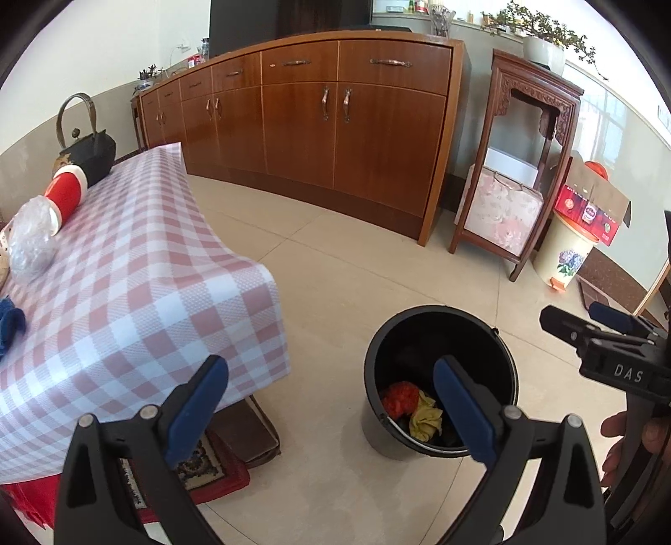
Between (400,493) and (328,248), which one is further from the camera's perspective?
(328,248)

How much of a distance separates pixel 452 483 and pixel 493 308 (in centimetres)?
55.9

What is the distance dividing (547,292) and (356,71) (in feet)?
3.645

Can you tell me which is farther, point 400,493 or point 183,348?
point 400,493

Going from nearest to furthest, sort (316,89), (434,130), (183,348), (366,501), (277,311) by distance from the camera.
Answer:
(183,348)
(277,311)
(366,501)
(434,130)
(316,89)

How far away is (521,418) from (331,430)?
1.588ft

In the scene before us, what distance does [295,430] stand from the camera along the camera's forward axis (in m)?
0.463

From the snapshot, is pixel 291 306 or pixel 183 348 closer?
pixel 183 348

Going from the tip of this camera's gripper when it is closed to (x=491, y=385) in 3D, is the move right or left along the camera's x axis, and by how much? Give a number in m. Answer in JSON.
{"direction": "right", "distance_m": 0.276}

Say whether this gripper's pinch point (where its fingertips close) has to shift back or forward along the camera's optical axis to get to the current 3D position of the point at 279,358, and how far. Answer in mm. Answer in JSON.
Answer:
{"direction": "forward", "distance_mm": 53}

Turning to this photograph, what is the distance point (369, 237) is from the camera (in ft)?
3.109

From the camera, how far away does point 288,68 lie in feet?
2.384

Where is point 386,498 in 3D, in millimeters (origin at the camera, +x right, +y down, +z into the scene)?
(112, 409, 359)

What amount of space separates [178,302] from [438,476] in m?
0.555

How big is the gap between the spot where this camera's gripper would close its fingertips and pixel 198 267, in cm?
8.8

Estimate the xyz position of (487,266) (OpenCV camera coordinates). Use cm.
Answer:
(62.5, -7.5, 86.2)

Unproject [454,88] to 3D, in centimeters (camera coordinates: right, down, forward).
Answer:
(37.3, -58.3, 51.7)

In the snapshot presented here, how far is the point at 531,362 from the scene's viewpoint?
22.06 inches

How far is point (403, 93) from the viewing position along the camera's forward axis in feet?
2.022

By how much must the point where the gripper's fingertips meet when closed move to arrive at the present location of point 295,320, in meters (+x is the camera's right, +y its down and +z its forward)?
(-0.087, 0.055, 0.538)

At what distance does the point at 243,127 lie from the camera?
1.027 m

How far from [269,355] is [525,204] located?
908 mm

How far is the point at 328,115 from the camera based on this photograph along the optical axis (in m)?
0.799

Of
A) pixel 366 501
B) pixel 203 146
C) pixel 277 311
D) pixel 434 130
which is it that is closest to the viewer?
pixel 277 311

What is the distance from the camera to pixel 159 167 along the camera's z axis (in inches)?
11.07

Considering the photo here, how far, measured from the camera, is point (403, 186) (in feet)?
2.748

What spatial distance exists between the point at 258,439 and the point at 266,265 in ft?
1.961
